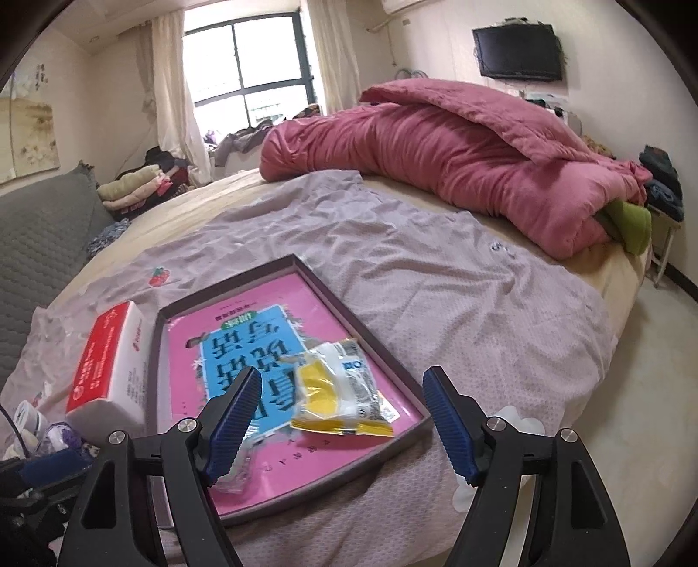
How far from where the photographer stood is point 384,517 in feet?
0.454

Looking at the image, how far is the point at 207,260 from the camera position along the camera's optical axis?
1.620 ft

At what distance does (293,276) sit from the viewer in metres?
0.386

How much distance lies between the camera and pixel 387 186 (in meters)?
0.730

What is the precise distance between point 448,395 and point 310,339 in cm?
20.7

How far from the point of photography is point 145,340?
265mm

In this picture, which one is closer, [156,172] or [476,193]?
[476,193]

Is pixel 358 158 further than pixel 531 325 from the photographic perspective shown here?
Yes

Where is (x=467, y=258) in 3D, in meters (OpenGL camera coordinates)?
(0.169, 0.055, -0.343)

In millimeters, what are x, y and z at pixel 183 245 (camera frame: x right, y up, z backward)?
(-411, 134, -587)

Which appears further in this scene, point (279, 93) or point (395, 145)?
point (279, 93)

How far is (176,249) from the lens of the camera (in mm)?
580

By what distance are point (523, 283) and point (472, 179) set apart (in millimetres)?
259

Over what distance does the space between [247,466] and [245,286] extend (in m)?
0.260

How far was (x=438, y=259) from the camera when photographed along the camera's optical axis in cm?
35.0

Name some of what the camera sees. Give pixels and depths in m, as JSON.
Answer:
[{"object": "mauve sheet", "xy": [436, 271], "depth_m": 0.331}, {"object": "box", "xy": [294, 312], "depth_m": 0.321}, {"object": "pink quilt", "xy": [458, 153], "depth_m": 0.460}]

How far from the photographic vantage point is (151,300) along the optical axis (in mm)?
406

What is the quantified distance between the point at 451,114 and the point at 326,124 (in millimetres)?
596
